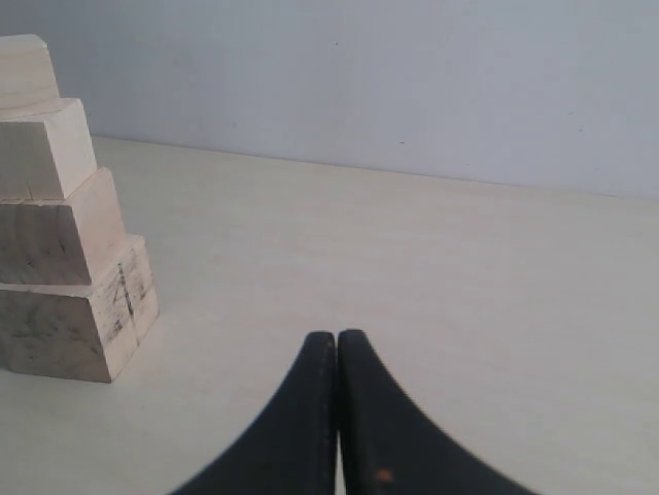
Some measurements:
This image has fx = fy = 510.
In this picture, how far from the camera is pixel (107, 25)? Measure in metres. 0.709 metres
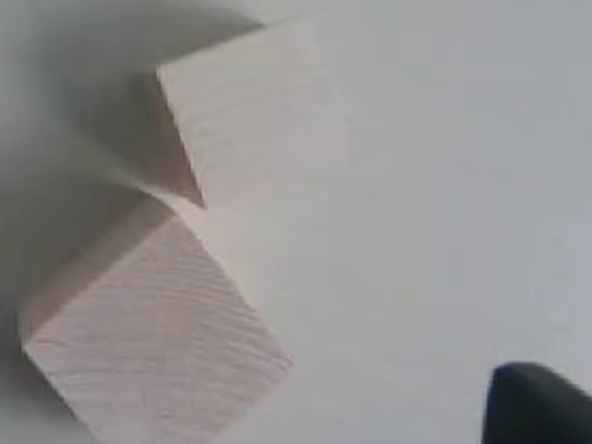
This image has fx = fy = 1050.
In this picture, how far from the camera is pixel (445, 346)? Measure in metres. 0.322 metres
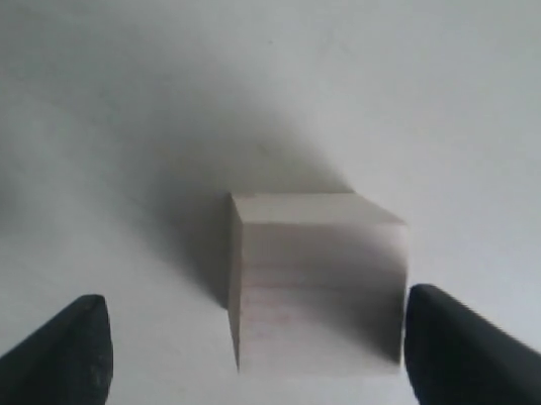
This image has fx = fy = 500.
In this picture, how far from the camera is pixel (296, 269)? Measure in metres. 0.112 metres
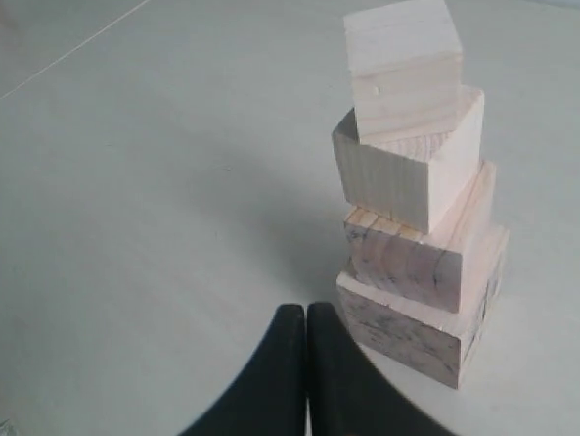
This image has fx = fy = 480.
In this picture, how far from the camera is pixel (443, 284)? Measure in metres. 0.250 metres
